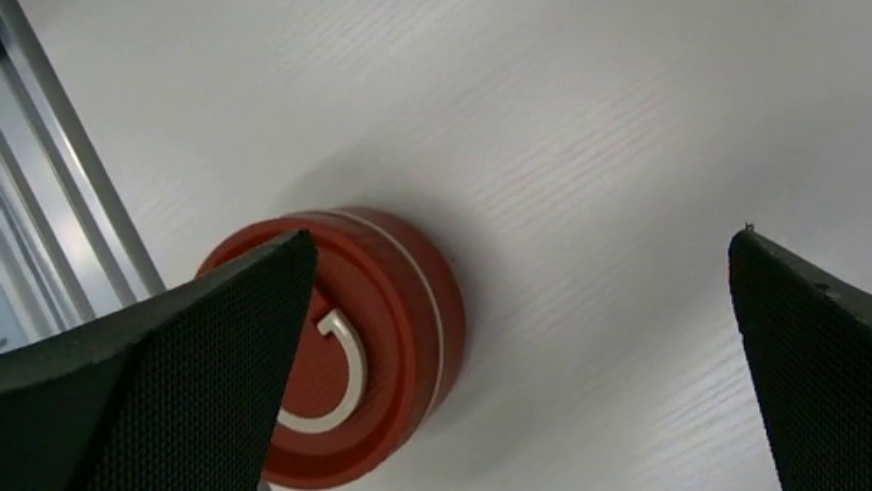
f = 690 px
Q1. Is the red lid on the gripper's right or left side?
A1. Left.

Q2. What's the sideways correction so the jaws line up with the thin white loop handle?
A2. 0.079 m left.

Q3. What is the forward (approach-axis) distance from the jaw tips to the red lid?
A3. 0.037 m.

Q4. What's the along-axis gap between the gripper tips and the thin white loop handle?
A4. 0.046 m.

